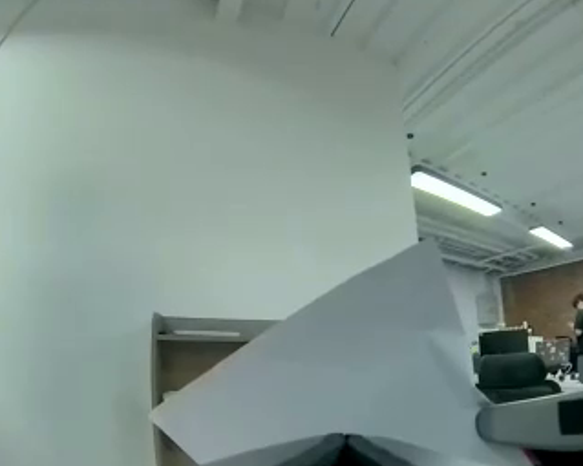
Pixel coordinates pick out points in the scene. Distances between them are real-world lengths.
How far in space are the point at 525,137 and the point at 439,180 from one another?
37.46 inches

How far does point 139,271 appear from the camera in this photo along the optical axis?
77.3 centimetres

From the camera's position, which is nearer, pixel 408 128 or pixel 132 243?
pixel 132 243

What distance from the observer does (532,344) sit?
1.860 m

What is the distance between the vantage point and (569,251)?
3.305 m

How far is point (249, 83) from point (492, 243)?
408.3 centimetres

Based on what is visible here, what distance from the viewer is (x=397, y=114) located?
142.2 cm

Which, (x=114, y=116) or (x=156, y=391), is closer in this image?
(x=156, y=391)

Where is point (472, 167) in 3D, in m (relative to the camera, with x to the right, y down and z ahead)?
(1.703, -0.722, 2.359)

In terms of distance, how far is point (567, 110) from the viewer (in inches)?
57.77

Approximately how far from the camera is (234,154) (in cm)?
100.6

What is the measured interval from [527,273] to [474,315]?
1.482 meters

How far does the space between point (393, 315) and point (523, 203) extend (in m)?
3.776

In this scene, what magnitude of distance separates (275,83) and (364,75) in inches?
22.11

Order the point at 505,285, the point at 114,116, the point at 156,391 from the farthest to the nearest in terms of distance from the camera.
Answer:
the point at 505,285 → the point at 114,116 → the point at 156,391

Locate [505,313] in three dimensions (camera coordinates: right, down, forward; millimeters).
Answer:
(3969, 1342, 4015)

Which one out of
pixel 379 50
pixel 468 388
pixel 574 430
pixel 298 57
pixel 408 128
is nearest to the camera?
pixel 574 430

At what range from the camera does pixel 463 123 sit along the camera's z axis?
1.926 metres

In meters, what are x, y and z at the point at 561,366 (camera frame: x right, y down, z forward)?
(2.490, 1.115, 1.584)

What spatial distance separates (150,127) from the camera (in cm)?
94.7

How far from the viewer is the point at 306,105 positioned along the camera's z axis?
1.206 metres

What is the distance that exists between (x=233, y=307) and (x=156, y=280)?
23.7 centimetres

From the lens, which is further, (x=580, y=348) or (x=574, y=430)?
(x=580, y=348)
